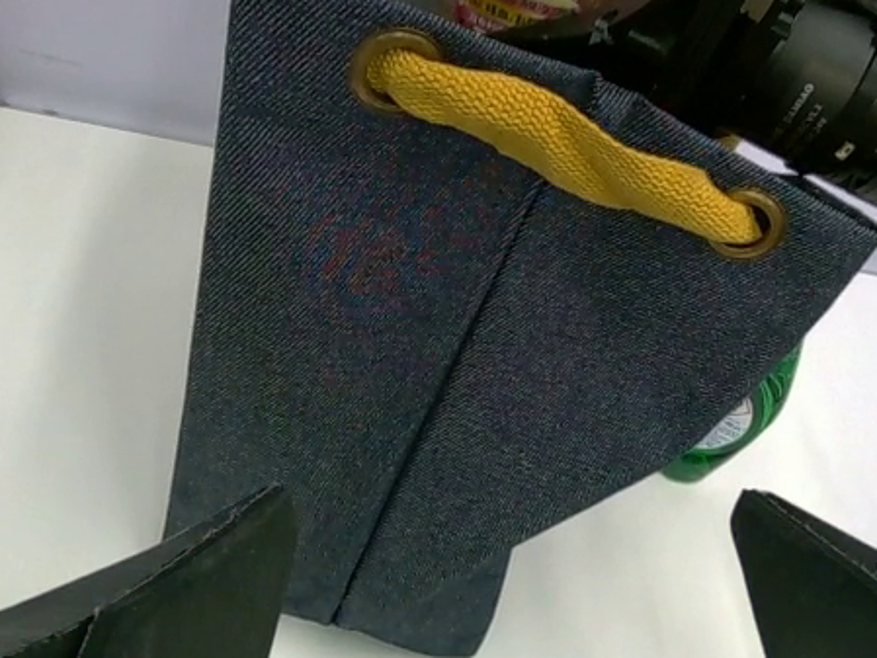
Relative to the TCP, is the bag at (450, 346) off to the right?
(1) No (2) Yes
(1) No
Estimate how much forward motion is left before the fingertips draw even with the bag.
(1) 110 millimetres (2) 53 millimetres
(1) 110 millimetres
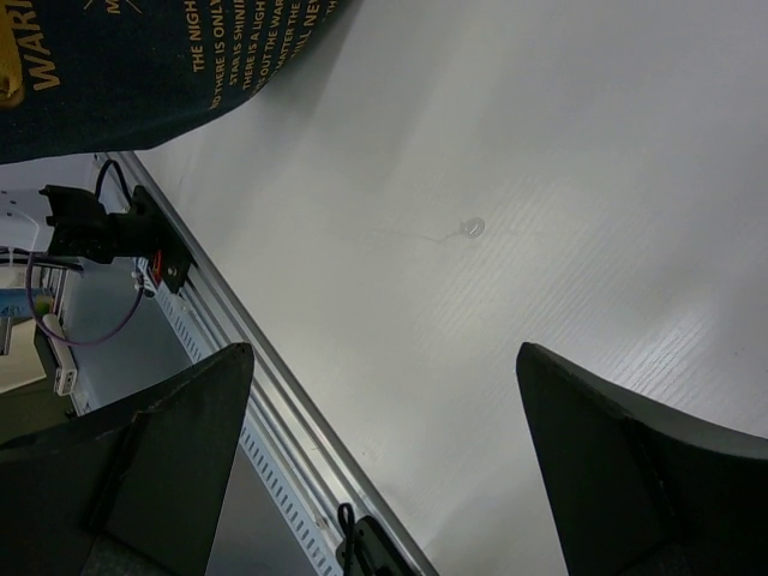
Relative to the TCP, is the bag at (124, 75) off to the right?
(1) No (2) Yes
(1) No
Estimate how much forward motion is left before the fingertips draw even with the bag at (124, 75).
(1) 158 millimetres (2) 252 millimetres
(2) 252 millimetres
